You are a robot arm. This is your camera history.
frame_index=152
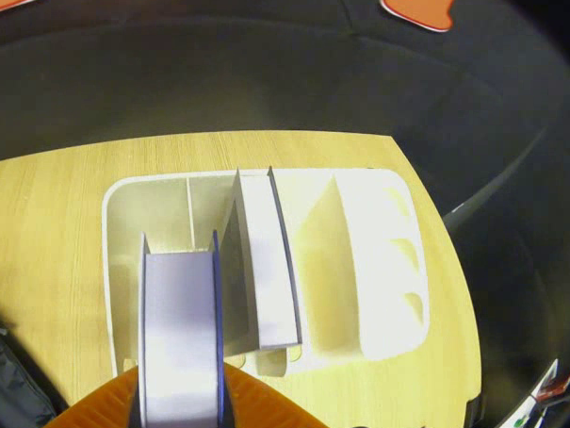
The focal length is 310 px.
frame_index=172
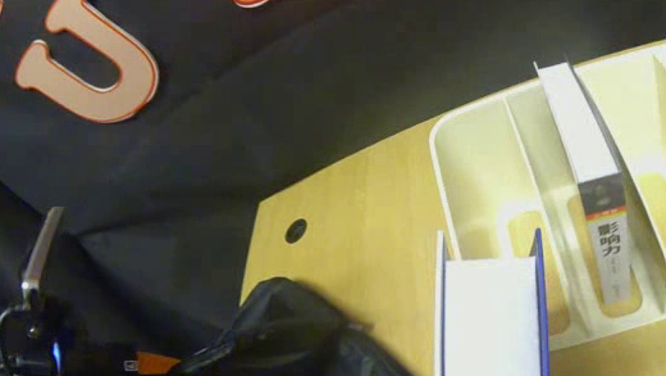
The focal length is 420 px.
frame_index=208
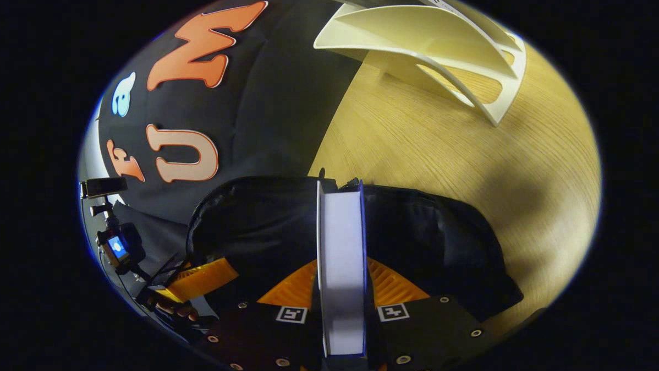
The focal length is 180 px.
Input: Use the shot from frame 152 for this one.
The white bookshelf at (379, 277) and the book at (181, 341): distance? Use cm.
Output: Roughly 26.7 centimetres.
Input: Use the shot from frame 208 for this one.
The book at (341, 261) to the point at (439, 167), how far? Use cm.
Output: About 18.4 centimetres, straight-line.
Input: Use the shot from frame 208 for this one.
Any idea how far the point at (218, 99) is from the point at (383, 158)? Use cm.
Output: Just about 48.9 centimetres.
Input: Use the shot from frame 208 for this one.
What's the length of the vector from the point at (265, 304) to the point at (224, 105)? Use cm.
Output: Approximately 55.7 centimetres.
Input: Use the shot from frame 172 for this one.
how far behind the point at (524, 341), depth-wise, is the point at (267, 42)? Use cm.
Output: It's 47.1 centimetres farther away.
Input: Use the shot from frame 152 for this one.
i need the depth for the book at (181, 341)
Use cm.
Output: Looks like 10.7 centimetres.
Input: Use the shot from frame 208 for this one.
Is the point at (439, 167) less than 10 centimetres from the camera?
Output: no
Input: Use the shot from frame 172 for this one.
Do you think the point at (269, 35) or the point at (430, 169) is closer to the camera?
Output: the point at (269, 35)
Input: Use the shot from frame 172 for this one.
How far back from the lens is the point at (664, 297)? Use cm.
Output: 28.0 centimetres.
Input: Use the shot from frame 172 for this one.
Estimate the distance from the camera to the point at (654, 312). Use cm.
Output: Roughly 29.3 centimetres.
